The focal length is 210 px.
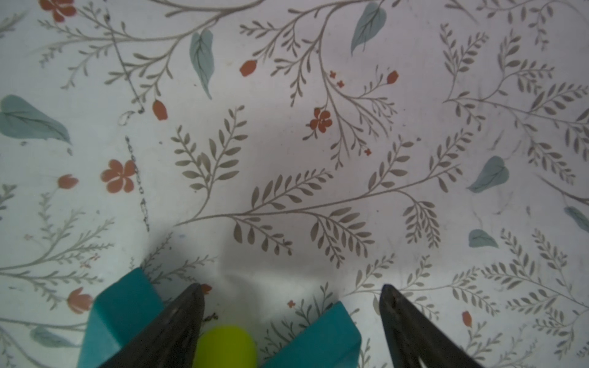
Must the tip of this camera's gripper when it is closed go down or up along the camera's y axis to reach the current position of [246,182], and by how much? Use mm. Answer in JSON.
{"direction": "up", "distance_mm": 49}

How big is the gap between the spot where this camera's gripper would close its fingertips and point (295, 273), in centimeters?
2.1

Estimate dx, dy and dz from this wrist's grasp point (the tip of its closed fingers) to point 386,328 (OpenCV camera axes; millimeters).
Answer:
(41, 11, -4)

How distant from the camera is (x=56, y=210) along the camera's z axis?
0.100 m

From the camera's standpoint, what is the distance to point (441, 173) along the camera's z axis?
0.129 metres

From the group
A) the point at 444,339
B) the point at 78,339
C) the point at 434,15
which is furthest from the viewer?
the point at 434,15

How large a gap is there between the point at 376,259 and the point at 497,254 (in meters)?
0.086

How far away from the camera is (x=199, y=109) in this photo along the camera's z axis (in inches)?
4.30

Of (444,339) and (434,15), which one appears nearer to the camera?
(444,339)

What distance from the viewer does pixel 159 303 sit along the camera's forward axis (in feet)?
0.333

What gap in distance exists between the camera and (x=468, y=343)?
133 mm

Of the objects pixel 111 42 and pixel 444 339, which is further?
pixel 111 42

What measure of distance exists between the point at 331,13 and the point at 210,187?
0.377 feet

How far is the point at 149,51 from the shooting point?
106 millimetres

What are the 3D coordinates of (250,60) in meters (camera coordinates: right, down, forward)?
(-0.023, -0.061, 0.113)

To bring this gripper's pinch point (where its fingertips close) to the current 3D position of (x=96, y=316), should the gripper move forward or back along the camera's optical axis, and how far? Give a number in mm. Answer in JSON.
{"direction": "back", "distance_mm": 18}

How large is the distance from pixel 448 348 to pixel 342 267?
0.062 meters

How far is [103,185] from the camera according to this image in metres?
0.103

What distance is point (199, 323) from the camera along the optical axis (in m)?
0.093

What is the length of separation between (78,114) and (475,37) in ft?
0.763

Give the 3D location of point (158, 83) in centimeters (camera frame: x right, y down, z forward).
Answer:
(-6.9, -4.7, 10.6)

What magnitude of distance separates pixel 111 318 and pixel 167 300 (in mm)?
30

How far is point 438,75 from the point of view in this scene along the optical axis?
129 mm

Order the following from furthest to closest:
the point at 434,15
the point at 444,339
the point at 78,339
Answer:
the point at 434,15 → the point at 78,339 → the point at 444,339

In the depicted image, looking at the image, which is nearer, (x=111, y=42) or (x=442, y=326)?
(x=111, y=42)

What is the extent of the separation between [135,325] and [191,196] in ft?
0.180

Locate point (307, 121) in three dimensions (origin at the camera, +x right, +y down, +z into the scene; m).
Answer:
(0.009, -0.031, 0.117)
